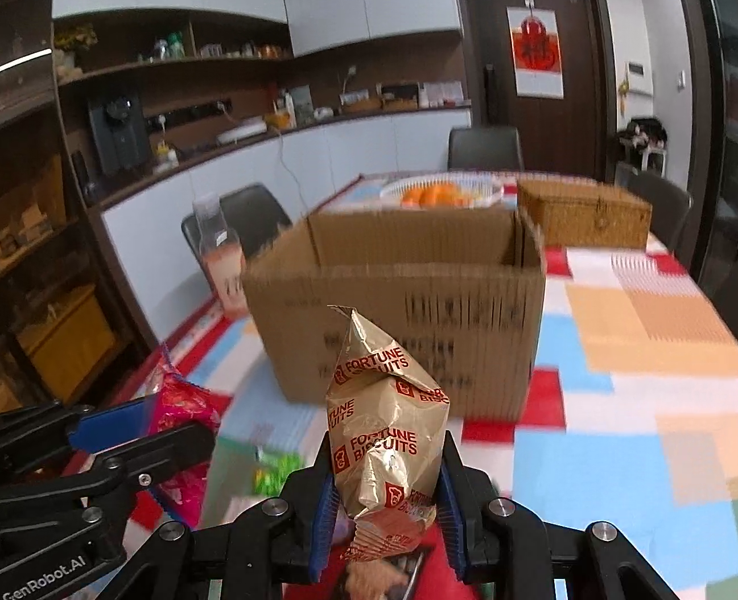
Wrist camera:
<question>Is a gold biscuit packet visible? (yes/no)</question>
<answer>yes</answer>
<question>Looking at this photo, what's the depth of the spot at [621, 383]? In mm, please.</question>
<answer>Around 286 mm.</answer>
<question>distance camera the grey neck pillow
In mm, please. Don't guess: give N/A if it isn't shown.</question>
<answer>N/A</answer>
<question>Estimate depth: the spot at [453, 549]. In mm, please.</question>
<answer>Roughly 65 mm from the viewpoint.</answer>
